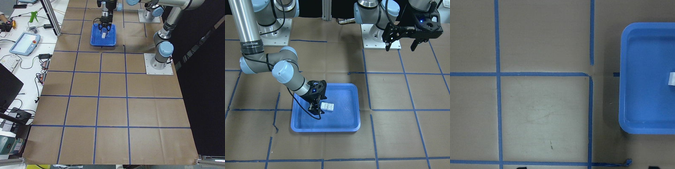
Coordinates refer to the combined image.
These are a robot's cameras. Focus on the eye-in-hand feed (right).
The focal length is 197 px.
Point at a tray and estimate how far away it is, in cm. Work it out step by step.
Pixel: (640, 80)
Edges: (663, 22), (663, 134)
Apparent size = 134 - 22 = 112 px
True size ≈ 26.5 cm
Distance = focal length × true size / apparent size = 197 × 26.5 / 112 = 46.6 cm
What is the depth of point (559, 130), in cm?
52.4
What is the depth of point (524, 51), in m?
0.505
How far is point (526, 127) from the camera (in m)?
0.526
